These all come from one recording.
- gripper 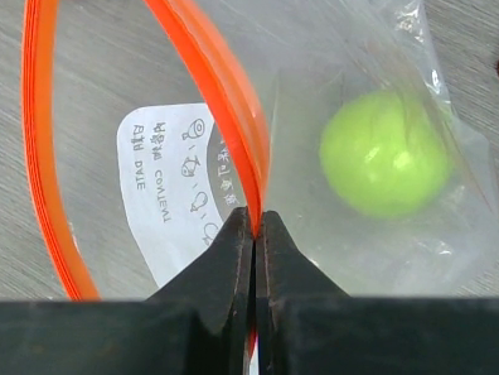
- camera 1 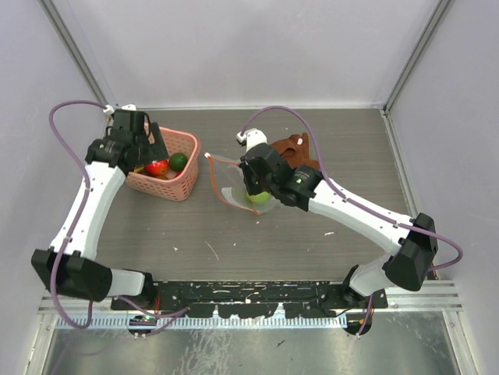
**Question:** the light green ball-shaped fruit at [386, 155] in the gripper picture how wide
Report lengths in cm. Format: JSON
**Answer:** {"result_cm": 8.0}

